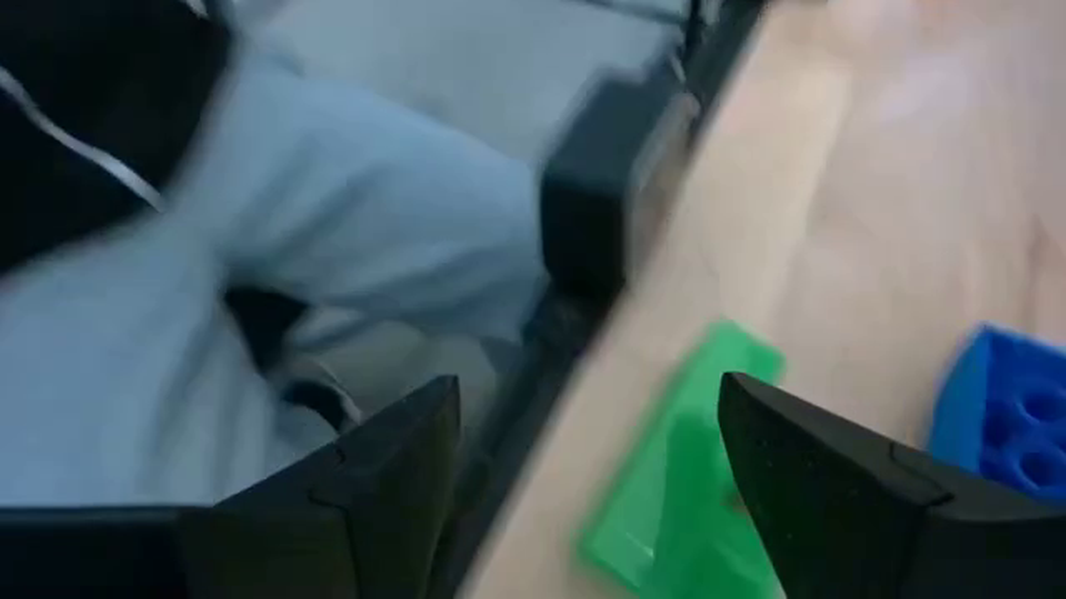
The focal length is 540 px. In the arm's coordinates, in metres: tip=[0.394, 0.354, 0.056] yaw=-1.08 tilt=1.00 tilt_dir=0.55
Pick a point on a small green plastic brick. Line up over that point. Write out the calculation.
Small green plastic brick: at (683, 475)
Where the gripper would land: (590, 466)
Gap right in the picture ≈ 0.018 m
Gap up in the picture ≈ -0.012 m
Picture right, in the arm's axes = (cos(yaw), sin(yaw)) = (cos(-1.08), sin(-1.08)) = (0.471, -0.882)
Picture up, in the arm's axes = (-sin(yaw), cos(yaw)) = (0.882, 0.471)
Move = gap right × picture right + gap up × picture up = 0.018 × (0.471, -0.882) + (-0.012) × (0.882, 0.471) = (-0.002, -0.022) m
Target = tip + move = (0.394, 0.354) + (-0.002, -0.022) = (0.392, 0.332) m
Distance to move = √((-0.002)² + (-0.022)²) = 0.022 m
Lined up to begin with (within 0.02 m)? 0.022 ≥ 0.02, so no
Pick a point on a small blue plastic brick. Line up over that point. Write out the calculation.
Small blue plastic brick: at (1000, 415)
Where the gripper would land: (590, 466)
Gap right in the picture ≈ 0.094 m
Gap up in the picture ≈ 0.003 m
Picture right, in the arm's axes = (cos(yaw), sin(yaw)) = (cos(-1.08), sin(-1.08)) = (0.471, -0.882)
Picture up, in the arm's axes = (-sin(yaw), cos(yaw)) = (0.882, 0.471)
Move = gap right × picture right + gap up × picture up = 0.094 × (0.471, -0.882) + 0.003 × (0.882, 0.471) = (0.047, -0.081) m
Target = tip + move = (0.394, 0.354) + (0.047, -0.081) = (0.441, 0.273) m
Distance to move = √(0.047² + (-0.081)²) = 0.094 m
Lined up to begin with (within 0.02 m)? 0.094 ≥ 0.02, so no
